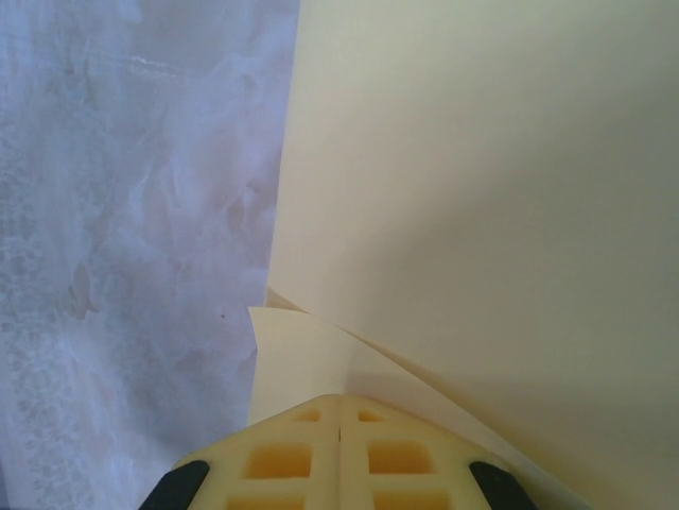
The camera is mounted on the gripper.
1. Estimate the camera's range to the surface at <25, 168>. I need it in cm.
26 cm
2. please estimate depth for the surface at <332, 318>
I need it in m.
0.09 m
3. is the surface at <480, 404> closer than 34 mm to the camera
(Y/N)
N
